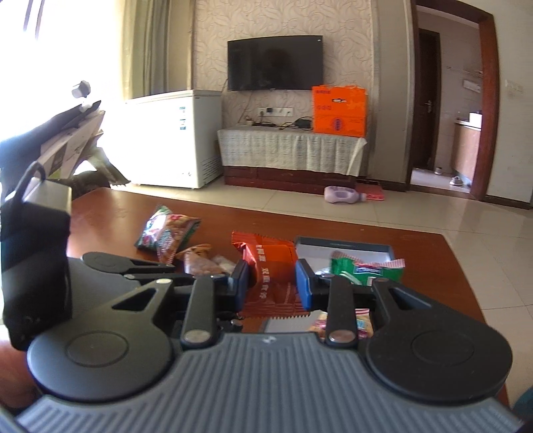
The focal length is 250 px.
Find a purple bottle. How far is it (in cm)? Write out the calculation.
Pixel: (343, 195)
Edges: (323, 194), (363, 195)
Size in pixels = √((363 − 323)² + (195 − 194)²) = 40 px
Physical size ≈ 31.1 cm
Distance from the camera = focal length × physical size ÷ size in pixels = 250 × 31.1 ÷ 40 = 194.4 cm
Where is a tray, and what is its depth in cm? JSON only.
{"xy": [343, 246], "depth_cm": 40.8}
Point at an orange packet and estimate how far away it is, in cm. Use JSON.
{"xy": [270, 263], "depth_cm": 12.7}
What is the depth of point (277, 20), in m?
1.877
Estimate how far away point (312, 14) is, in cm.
177.4
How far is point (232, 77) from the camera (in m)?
2.142
